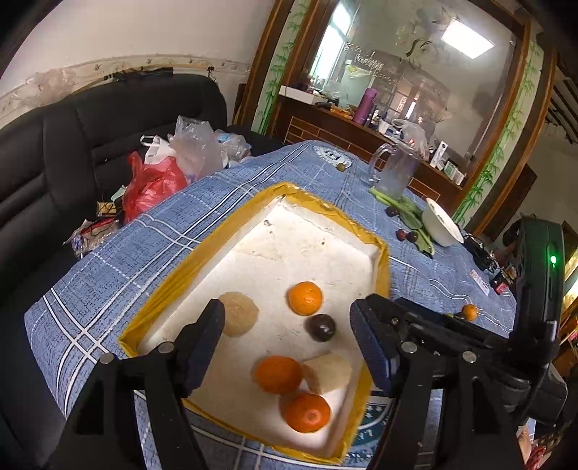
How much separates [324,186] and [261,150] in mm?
773

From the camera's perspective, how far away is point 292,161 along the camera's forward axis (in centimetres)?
50.2

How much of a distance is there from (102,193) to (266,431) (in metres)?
0.840

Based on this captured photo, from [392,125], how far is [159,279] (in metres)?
1.342

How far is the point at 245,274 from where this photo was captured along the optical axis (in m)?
0.240

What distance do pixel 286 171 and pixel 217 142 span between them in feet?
1.344

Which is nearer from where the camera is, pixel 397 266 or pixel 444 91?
pixel 397 266

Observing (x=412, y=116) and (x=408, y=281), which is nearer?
(x=408, y=281)

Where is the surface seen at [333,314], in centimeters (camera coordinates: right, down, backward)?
(5.2, 7.9, -23.8)

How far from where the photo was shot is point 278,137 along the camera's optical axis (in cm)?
129.9

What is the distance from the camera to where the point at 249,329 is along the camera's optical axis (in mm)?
185

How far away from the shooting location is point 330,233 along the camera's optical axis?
0.337 m

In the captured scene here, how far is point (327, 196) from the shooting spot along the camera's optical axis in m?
0.424

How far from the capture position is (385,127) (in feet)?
3.482

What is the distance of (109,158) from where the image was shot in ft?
1.910

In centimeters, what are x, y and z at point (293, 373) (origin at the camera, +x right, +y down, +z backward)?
(0.4, 10.1, -15.2)

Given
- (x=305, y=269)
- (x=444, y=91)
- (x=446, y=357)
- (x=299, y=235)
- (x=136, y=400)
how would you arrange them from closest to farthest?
(x=446, y=357), (x=136, y=400), (x=305, y=269), (x=299, y=235), (x=444, y=91)

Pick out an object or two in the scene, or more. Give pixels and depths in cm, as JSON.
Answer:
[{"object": "pale peeled chunk", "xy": [327, 372], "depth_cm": 15.6}]
